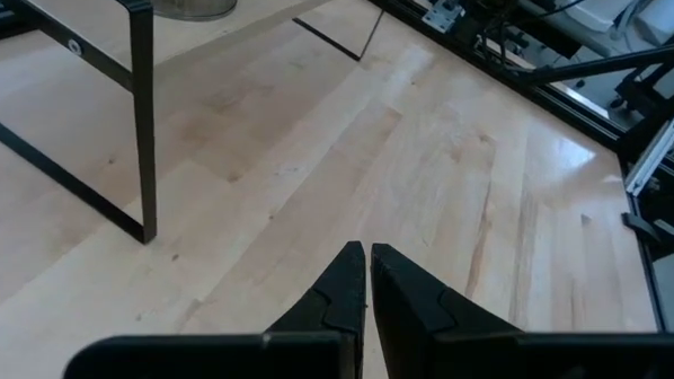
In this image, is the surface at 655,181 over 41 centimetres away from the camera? Yep.
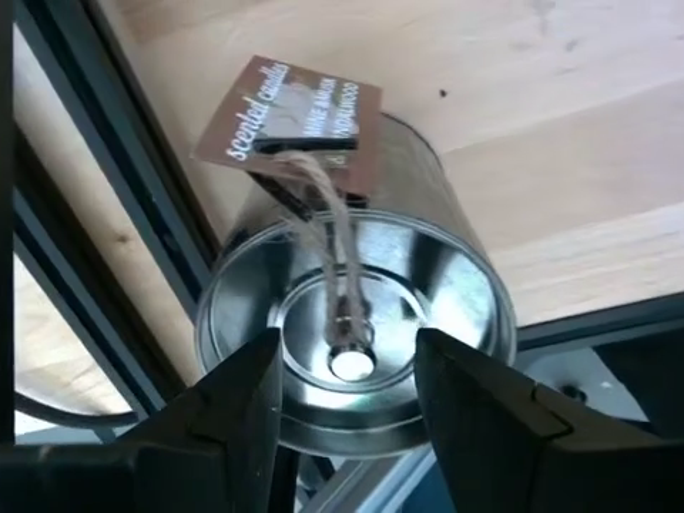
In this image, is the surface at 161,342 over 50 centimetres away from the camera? Nope.
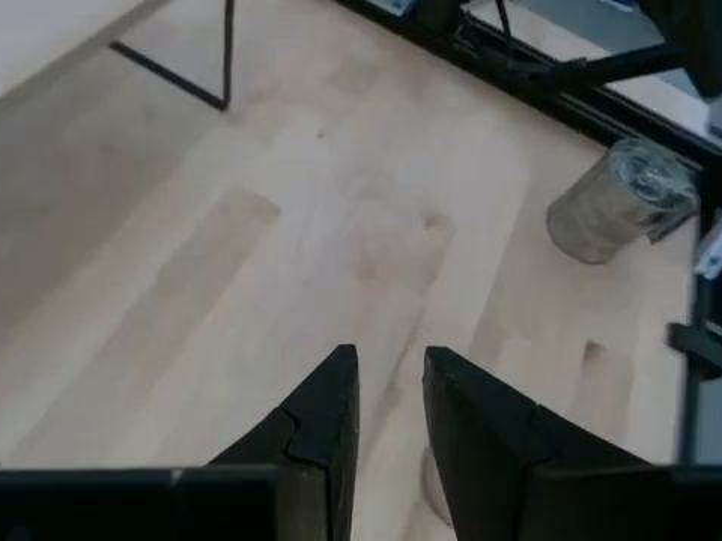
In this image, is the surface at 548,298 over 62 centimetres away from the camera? Nope.
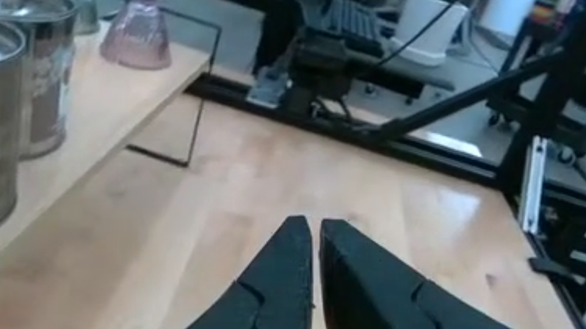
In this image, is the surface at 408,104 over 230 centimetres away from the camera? Nope.
